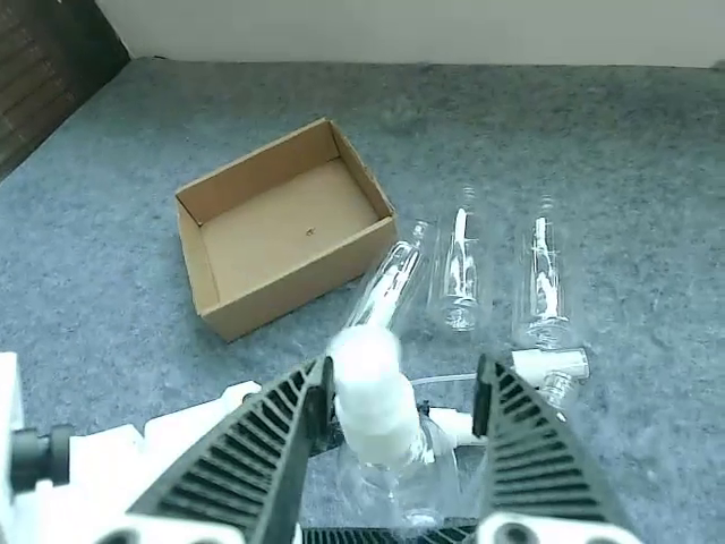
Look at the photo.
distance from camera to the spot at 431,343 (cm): 33.7
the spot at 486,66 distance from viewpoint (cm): 49.3
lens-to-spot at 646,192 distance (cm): 36.5
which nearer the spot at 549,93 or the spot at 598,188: spot at 598,188
